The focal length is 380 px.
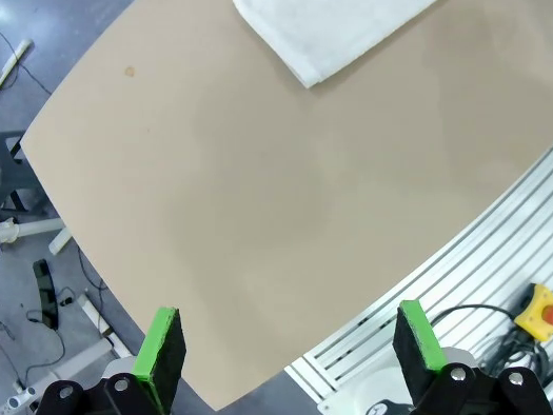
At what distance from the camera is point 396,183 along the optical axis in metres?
0.484

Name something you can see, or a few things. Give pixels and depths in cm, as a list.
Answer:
- ribbed aluminium rail (544, 212): 56.9 cm

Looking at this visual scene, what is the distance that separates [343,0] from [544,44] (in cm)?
30.6

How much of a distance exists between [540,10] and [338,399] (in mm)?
754

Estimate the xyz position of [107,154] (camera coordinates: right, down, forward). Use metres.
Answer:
(-0.266, -0.084, 0.561)

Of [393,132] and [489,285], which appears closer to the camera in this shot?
[393,132]

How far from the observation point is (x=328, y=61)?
490 mm

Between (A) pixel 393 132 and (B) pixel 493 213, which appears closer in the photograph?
(A) pixel 393 132

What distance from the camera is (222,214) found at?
53.1cm

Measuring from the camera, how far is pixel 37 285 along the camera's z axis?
1.699 meters

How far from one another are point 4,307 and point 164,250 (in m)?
1.936

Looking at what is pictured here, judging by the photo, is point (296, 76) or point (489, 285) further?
point (489, 285)

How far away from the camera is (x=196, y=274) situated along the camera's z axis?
545 mm

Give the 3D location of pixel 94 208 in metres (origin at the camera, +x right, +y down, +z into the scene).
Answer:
(-0.294, 0.001, 0.571)

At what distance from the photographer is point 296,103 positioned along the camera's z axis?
1.646 ft

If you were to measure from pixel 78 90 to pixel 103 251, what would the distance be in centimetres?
27.3

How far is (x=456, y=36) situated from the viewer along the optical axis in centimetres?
45.3

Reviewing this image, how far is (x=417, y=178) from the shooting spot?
478 millimetres
